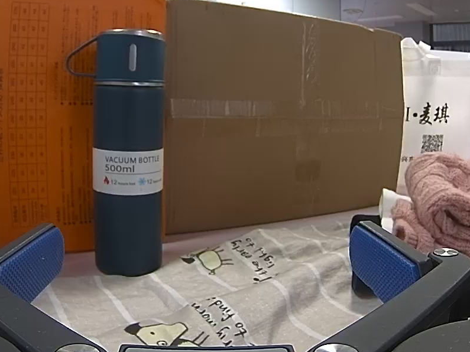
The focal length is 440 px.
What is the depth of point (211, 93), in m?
0.521
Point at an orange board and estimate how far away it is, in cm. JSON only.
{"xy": [41, 108], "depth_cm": 42.0}
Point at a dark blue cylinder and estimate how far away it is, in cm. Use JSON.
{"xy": [129, 60], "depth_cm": 37.7}
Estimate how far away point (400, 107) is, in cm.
68.3
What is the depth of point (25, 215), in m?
0.411
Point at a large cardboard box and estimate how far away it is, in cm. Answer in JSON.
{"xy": [287, 108], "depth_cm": 57.2}
